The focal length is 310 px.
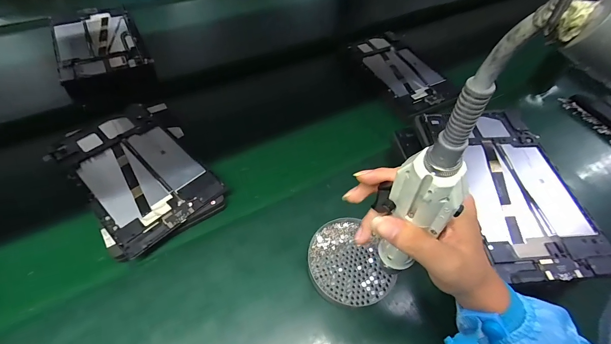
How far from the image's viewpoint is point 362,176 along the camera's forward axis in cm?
24.5

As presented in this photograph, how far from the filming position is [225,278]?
0.39m

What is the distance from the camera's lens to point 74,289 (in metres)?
0.37

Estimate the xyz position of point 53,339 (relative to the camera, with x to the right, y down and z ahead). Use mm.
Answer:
(-277, 184, 335)

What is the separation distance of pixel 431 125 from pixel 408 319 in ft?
0.91

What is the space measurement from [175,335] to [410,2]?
3.597 feet

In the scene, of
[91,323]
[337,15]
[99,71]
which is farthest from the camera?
[337,15]

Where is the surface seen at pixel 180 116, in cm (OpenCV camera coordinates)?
(-37.2, -16.5, 90.9)

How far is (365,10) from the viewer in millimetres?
1123

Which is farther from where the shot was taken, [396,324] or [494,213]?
[396,324]

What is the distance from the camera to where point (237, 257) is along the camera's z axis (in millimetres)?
406

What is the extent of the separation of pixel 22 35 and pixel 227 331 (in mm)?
968

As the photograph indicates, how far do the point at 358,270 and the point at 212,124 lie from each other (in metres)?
0.70

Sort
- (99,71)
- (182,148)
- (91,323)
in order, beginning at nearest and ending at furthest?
(91,323) < (182,148) < (99,71)

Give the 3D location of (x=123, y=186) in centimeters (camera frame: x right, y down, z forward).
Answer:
(-25.9, 2.1, 43.4)

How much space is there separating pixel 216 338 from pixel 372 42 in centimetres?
65.9

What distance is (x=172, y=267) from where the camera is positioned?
38.4 cm

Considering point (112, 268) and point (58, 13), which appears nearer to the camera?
point (112, 268)

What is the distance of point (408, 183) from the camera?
0.658ft

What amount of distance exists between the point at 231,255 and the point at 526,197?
1.236 feet

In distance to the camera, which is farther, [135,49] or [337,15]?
[337,15]

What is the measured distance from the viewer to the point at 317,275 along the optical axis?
15.26 inches

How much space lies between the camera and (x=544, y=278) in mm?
306
